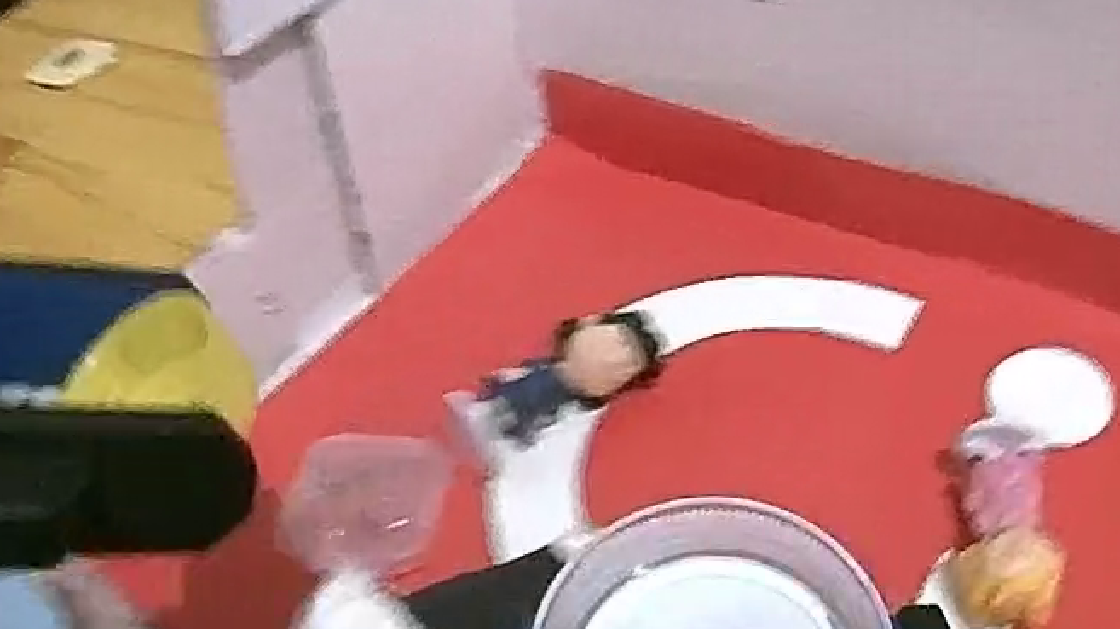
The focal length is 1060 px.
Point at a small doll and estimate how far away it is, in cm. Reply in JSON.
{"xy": [602, 353], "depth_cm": 24.1}
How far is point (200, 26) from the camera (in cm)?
43.3
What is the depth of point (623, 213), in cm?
30.1
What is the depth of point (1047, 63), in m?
0.228
